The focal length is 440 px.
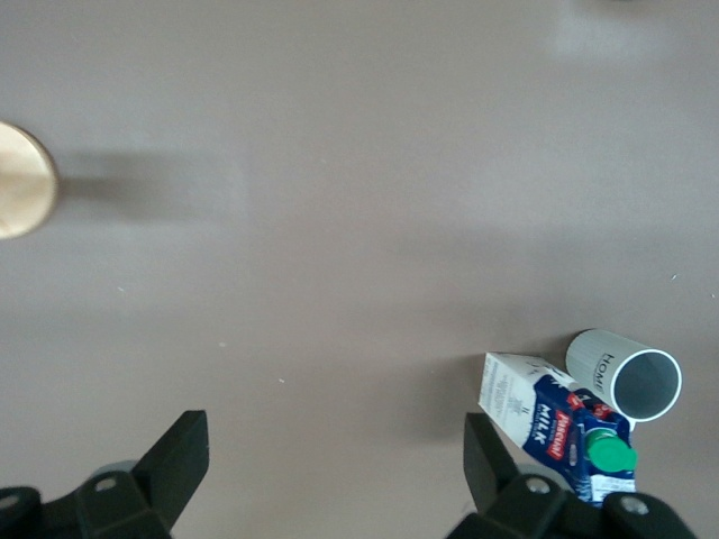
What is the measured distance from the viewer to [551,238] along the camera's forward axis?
0.540 m

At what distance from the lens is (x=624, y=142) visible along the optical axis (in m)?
0.532

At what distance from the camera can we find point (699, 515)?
0.618 metres

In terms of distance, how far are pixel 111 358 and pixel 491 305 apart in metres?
0.462

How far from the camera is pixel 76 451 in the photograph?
520mm

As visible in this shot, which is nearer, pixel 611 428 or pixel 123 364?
pixel 611 428

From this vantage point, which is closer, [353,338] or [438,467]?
[353,338]

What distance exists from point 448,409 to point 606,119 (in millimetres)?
408

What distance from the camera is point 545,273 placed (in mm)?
545

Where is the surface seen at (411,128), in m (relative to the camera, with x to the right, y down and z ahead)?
(0.057, -0.170, 0.506)

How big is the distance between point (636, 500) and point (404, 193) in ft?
1.458

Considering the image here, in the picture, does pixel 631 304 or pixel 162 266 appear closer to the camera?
pixel 162 266

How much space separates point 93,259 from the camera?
19.39 inches

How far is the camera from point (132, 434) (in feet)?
1.717

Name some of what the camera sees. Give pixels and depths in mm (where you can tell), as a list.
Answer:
- cup (624, 380)
- milk (553, 418): 412 mm

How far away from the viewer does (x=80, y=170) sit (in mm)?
479

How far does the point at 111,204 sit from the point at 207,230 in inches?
4.26

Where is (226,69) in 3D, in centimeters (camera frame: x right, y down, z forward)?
(-15.1, -22.7, 47.9)
